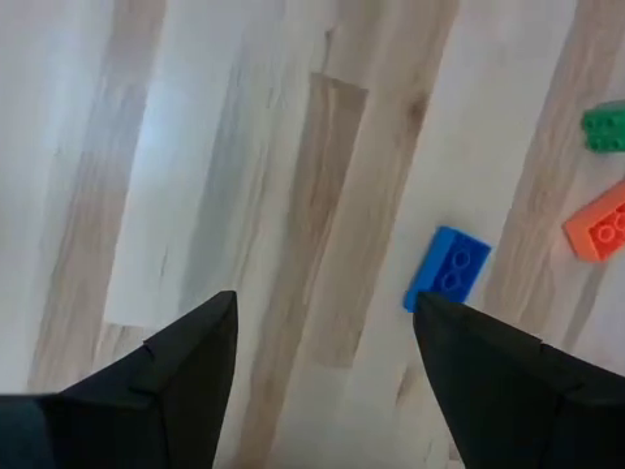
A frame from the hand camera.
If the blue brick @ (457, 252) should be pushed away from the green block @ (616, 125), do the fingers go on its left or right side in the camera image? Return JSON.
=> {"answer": "right"}
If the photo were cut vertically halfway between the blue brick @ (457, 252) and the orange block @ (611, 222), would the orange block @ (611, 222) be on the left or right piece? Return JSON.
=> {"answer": "right"}
